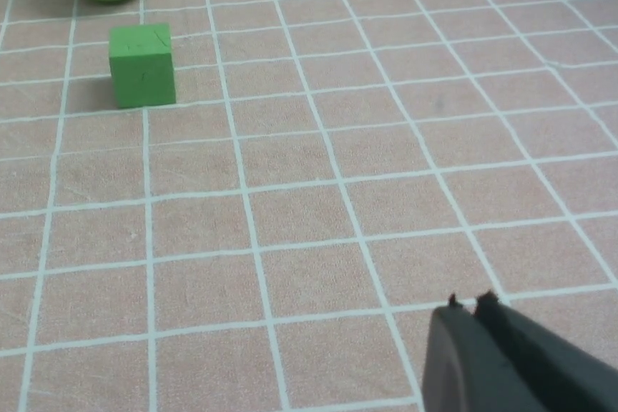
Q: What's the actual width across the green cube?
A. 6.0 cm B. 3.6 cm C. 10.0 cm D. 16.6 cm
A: B
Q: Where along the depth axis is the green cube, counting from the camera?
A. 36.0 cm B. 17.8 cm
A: A
